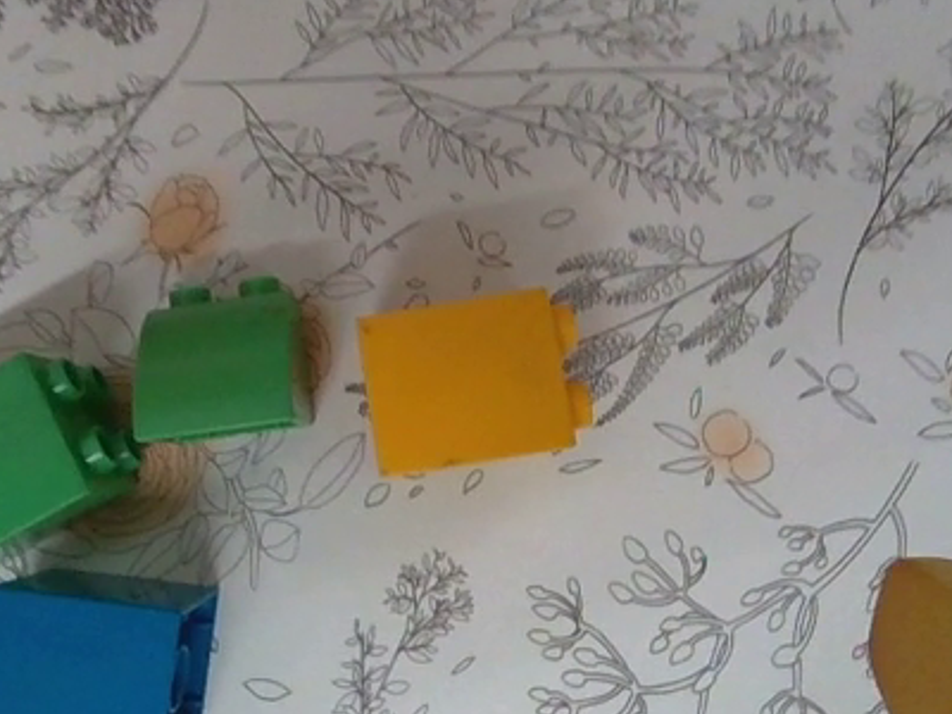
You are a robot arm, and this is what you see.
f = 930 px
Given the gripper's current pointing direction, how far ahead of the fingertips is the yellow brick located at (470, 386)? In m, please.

0.083 m

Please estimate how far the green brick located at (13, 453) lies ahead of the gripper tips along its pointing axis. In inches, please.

3.1 in

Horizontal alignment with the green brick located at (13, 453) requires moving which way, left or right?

Left

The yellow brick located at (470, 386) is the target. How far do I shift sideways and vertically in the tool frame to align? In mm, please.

Right by 12 mm, down by 26 mm

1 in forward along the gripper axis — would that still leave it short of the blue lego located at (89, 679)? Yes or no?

Yes

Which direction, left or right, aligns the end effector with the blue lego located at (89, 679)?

Left

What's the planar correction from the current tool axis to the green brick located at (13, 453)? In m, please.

Left by 0.077 m, down by 0.038 m

